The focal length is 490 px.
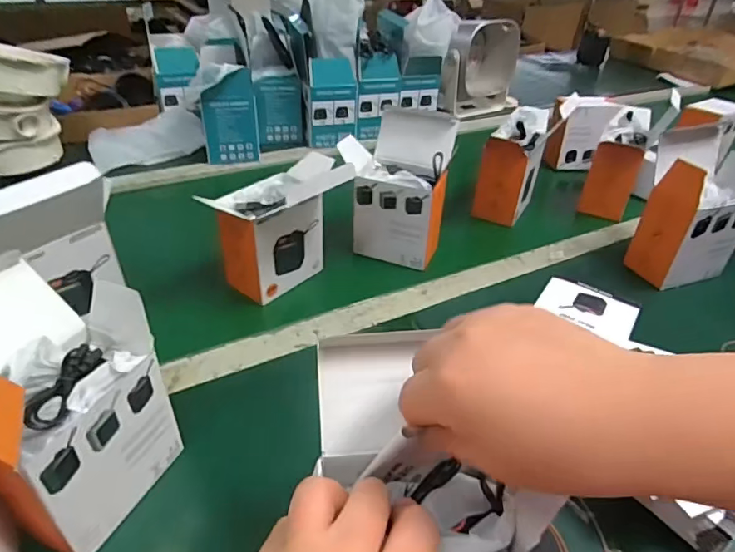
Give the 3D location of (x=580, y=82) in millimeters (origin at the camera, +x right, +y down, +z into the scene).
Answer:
(655, -594, 1507)

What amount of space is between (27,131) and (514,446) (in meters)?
0.789

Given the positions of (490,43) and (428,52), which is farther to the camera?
(490,43)

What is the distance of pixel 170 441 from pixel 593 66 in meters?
1.574

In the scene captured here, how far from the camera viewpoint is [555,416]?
0.594ft

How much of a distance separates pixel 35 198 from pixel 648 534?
529mm

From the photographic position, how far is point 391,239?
60.2 centimetres

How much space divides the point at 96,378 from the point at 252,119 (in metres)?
0.575

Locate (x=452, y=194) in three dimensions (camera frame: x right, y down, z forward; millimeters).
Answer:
(131, -126, 753)

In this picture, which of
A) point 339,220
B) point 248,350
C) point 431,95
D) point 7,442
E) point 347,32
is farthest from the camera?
point 431,95

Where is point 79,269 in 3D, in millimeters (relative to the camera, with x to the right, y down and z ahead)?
(-276, -6, 469)

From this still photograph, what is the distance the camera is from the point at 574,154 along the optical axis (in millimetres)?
855

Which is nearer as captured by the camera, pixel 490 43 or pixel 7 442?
pixel 7 442

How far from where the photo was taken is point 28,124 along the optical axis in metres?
0.694

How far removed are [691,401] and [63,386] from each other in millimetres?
331

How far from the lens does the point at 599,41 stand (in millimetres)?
1447

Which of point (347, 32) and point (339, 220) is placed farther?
point (347, 32)

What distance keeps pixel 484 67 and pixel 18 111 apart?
34.90 inches

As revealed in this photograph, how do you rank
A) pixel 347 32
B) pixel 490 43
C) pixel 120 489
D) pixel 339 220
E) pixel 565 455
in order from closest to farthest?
pixel 565 455 → pixel 120 489 → pixel 339 220 → pixel 347 32 → pixel 490 43

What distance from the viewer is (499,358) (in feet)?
0.625

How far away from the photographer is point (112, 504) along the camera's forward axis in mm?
332

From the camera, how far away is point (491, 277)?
591 mm

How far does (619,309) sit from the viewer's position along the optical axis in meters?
0.551
